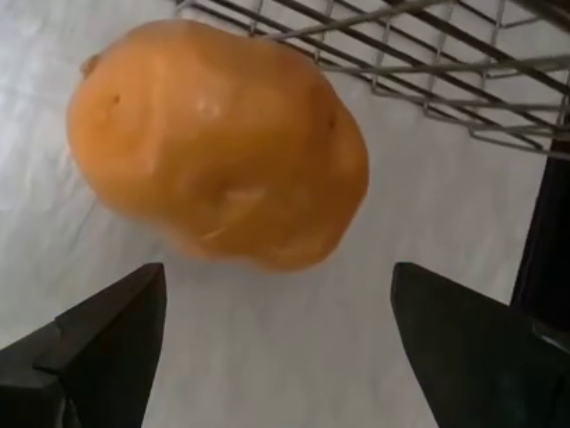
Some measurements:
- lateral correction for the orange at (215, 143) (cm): 1.5 to the left
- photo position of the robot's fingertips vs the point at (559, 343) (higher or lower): higher
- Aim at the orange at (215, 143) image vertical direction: up
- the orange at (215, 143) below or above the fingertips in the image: above
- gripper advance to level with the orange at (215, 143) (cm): 0.7
